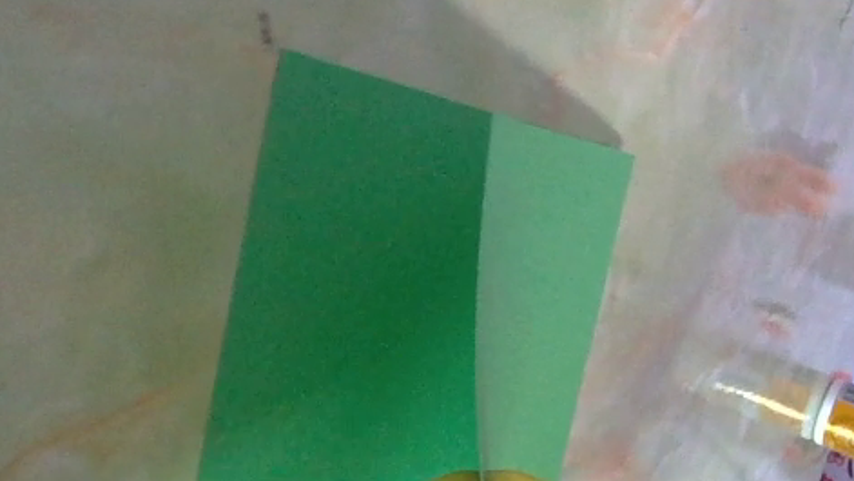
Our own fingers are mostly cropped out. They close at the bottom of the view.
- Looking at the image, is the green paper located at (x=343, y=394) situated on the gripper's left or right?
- Left
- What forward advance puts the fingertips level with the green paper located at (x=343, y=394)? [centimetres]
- 2.0cm
